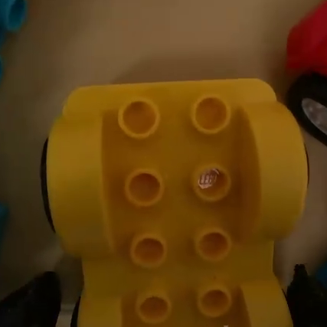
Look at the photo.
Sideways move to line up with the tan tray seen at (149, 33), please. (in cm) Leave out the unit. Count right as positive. -0.7
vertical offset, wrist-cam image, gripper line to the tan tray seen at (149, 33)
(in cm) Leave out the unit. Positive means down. -7.3
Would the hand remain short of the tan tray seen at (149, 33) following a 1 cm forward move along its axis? yes
